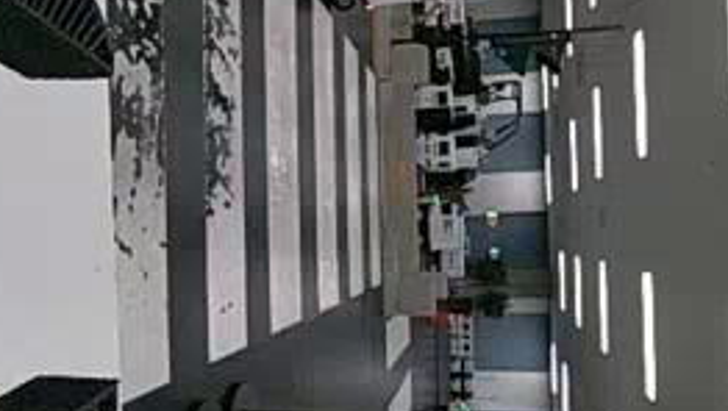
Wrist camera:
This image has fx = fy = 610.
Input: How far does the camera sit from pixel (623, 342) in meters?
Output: Approximately 7.07 m.
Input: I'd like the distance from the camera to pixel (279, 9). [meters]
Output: Close to 3.55 m.
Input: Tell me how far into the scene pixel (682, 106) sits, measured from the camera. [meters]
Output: 4.99 m or so.
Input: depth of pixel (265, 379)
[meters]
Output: The camera is 3.09 m from pixel (265, 379).
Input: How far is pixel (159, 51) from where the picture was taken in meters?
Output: Around 2.20 m.
